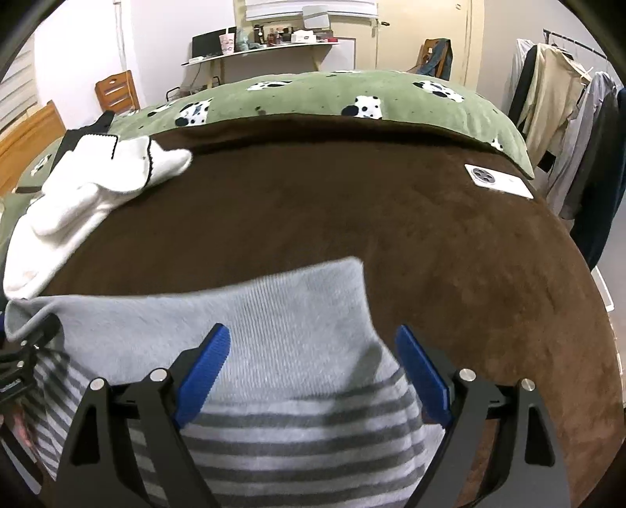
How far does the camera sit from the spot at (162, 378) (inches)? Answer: Roughly 2.5 in.
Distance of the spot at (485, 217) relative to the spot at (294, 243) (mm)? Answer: Roughly 296 mm.
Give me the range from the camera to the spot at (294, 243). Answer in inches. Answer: Roughly 11.3 in.
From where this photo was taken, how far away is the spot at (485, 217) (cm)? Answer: Roughly 30.0 cm.
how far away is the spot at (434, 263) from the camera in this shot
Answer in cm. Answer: Roughly 25.5 cm.
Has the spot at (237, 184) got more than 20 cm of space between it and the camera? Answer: Yes.
